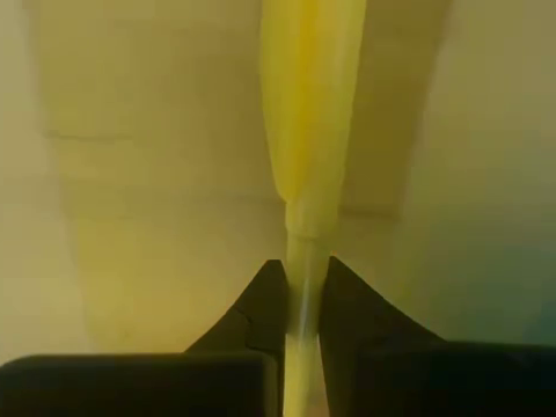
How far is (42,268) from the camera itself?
138 mm

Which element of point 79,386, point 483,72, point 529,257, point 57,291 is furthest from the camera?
point 57,291

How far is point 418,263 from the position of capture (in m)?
0.121

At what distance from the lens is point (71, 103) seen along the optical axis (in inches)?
4.26

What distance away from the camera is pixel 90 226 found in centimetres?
12.7

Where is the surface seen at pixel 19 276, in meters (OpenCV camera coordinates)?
(-0.102, 0.027, 0.141)

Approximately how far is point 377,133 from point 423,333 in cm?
5.7

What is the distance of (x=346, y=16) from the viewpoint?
0.285ft

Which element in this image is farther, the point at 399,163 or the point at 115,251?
the point at 115,251

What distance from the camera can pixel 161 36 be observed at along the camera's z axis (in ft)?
0.321

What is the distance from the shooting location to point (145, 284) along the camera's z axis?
0.447 feet

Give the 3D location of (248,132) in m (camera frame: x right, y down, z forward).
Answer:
(-0.009, -0.022, 0.107)

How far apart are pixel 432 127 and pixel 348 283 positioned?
4.8cm

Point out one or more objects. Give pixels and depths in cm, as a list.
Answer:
- yellow marker (306,127): 9.8 cm

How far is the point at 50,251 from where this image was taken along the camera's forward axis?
13.4cm

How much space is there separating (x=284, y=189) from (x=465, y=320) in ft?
0.256

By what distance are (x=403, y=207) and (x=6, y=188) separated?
0.131 metres

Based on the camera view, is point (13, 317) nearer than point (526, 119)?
No
